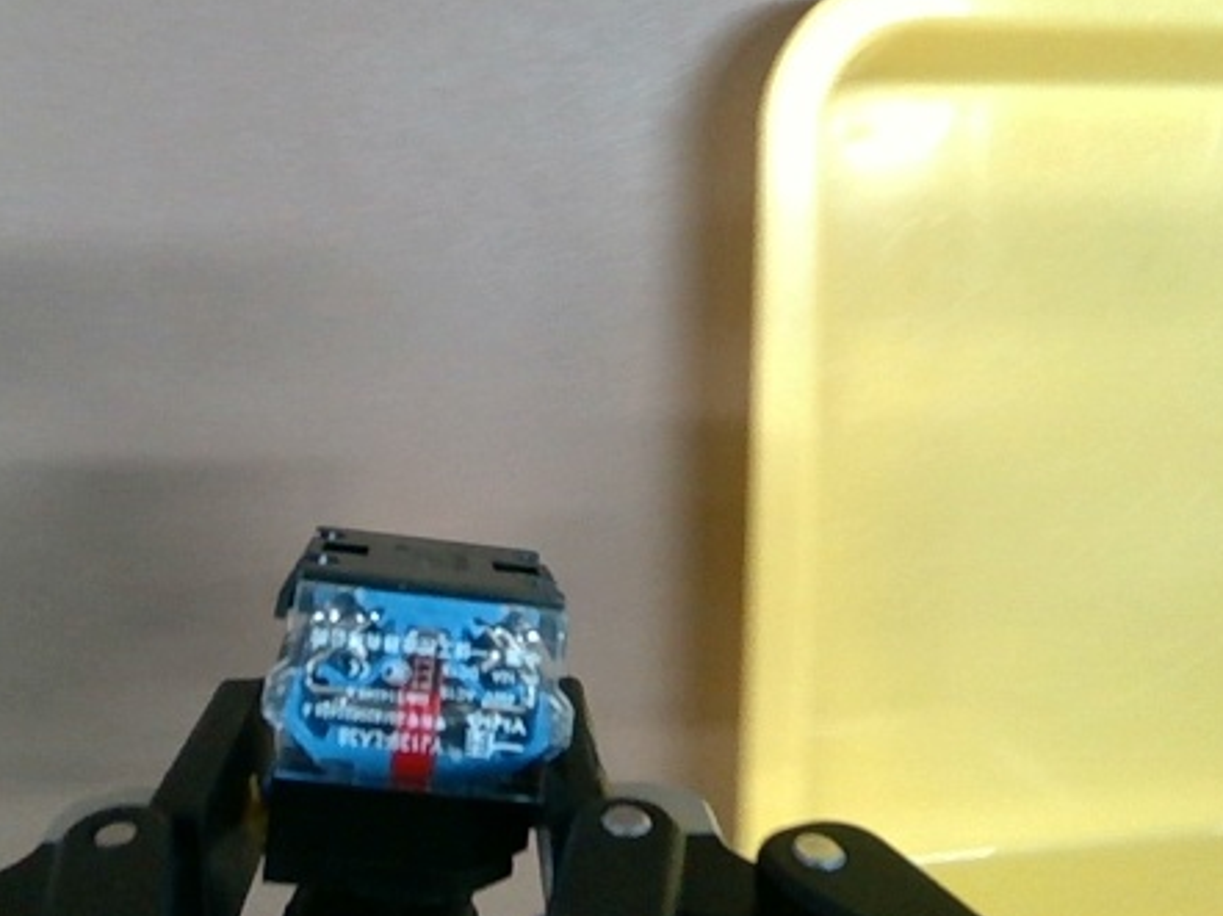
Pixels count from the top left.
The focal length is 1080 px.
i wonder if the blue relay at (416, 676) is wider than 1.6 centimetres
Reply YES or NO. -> YES
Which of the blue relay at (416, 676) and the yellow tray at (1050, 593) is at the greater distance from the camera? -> The yellow tray is further away.
